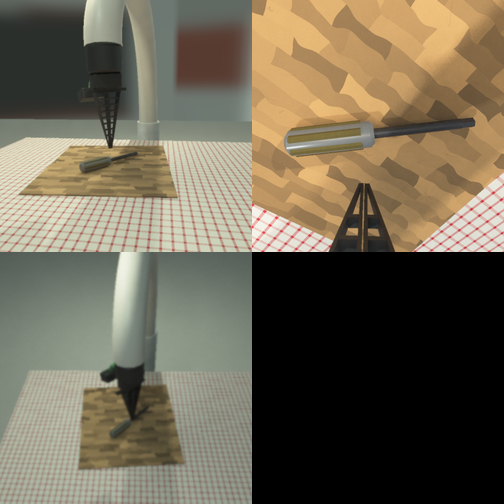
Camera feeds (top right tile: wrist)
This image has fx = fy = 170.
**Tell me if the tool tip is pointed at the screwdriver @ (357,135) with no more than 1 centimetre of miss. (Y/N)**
N.

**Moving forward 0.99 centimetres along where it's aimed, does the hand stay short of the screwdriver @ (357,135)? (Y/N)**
Y.

